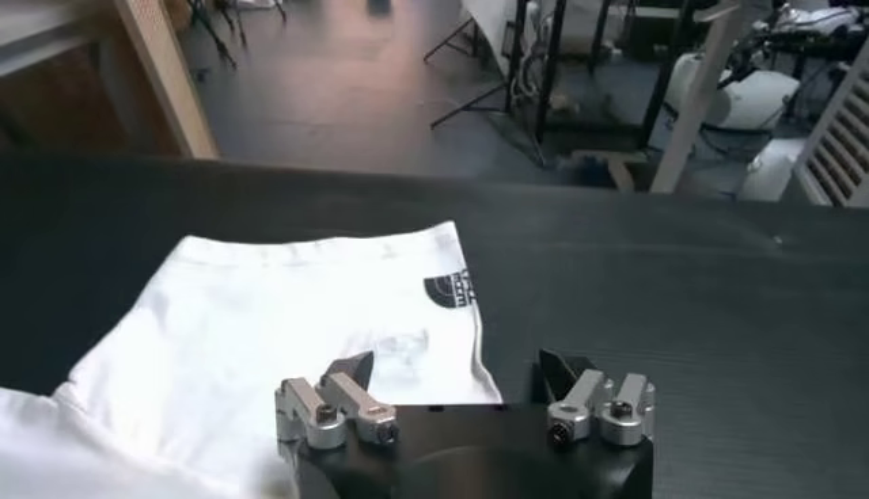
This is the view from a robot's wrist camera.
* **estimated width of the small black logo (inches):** 1
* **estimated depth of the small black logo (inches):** 10
